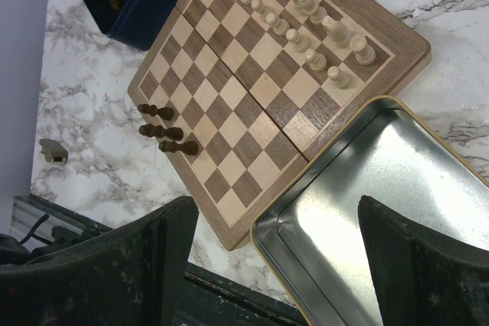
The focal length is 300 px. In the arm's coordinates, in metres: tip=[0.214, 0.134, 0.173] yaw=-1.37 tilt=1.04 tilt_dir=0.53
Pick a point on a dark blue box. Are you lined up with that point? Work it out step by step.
Dark blue box: pixel (131, 26)
Spot straight below the gripper: (361, 194)
Error right in the picture ~ -0.295 m
Error up in the picture ~ 0.230 m
Picture right, in the arm's axes = (cos(yaw), sin(yaw)) = (cos(-1.37), sin(-1.37)) = (0.199, -0.980)
Picture up, in the arm's axes = (-sin(yaw), cos(yaw)) = (0.980, 0.199)
Move = error right * picture right + error up * picture up = -0.295 * (0.199, -0.980) + 0.230 * (0.980, 0.199) = (0.167, 0.335) m
Target = tip + move = (0.214, 0.134) + (0.167, 0.335) = (0.381, 0.469) m
Length of the move = sqrt(0.167**2 + 0.335**2) = 0.374 m
Lined up (within 0.02 m)? 0.374 >= 0.02, so no
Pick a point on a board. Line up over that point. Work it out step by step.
Board: pixel (263, 112)
Spot straight below the gripper: (361, 194)
Error right in the picture ~ -0.093 m
Error up in the picture ~ 0.087 m
Picture right, in the arm's axes = (cos(yaw), sin(yaw)) = (cos(-1.37), sin(-1.37)) = (0.199, -0.980)
Picture up, in the arm's axes = (-sin(yaw), cos(yaw)) = (0.980, 0.199)
Move = error right * picture right + error up * picture up = -0.093 * (0.199, -0.980) + 0.087 * (0.980, 0.199) = (0.067, 0.108) m
Target = tip + move = (0.214, 0.134) + (0.067, 0.108) = (0.281, 0.242) m
Length of the move = sqrt(0.067**2 + 0.108**2) = 0.127 m
Lined up before moving (within 0.02 m)? 0.127 >= 0.02, so no
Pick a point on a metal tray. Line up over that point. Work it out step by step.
Metal tray: pixel (389, 161)
Spot straight below the gripper: (361, 194)
Error right in the picture ~ 0.028 m
Error up in the picture ~ 0.031 m
Picture right, in the arm's axes = (cos(yaw), sin(yaw)) = (cos(-1.37), sin(-1.37)) = (0.199, -0.980)
Picture up, in the arm's axes = (-sin(yaw), cos(yaw)) = (0.980, 0.199)
Move = error right * picture right + error up * picture up = 0.028 * (0.199, -0.980) + 0.031 * (0.980, 0.199) = (0.036, -0.021) m
Target = tip + move = (0.214, 0.134) + (0.036, -0.021) = (0.250, 0.113) m
Length of the move = sqrt(0.036**2 + (-0.021)**2) = 0.042 m
Lined up before moving (within 0.02 m)? 0.042 >= 0.02, so no
